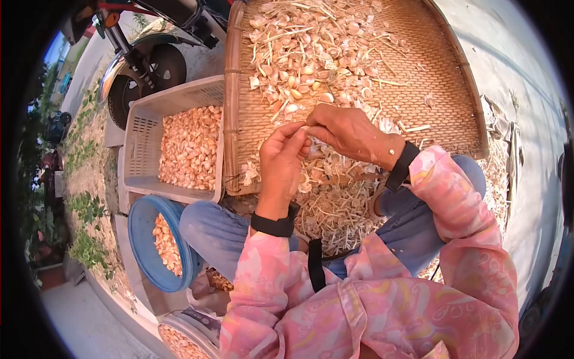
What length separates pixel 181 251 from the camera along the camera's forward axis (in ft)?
1.270

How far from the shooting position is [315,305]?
0.767ft

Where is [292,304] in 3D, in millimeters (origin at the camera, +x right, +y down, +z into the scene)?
(-13, 243, 314)

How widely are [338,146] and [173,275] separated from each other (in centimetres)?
71.7

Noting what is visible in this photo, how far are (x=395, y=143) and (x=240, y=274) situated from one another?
1.026 feet

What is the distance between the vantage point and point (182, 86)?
43.3cm

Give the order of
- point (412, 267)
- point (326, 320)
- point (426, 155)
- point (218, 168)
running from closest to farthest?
point (326, 320)
point (426, 155)
point (412, 267)
point (218, 168)

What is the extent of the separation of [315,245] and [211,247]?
0.829 ft

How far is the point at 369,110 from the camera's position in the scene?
35.2 centimetres

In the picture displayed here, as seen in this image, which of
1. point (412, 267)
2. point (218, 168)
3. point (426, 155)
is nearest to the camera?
point (426, 155)

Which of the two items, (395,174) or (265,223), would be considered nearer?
(395,174)

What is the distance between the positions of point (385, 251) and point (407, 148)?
0.208 m

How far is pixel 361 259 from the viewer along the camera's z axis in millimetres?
310

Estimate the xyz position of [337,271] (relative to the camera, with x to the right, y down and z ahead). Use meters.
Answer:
(0.078, 0.174, 0.331)

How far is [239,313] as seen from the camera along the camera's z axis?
217mm

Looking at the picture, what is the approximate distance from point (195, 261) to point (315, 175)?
16.18 inches

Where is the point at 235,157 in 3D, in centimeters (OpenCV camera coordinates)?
(-13.3, -5.6, 36.7)

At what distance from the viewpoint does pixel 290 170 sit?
26.1 centimetres

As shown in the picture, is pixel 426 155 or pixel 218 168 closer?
pixel 426 155

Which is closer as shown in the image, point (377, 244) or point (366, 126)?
point (366, 126)

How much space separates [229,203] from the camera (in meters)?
0.741

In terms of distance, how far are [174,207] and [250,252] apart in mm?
324

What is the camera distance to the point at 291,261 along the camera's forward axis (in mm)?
389
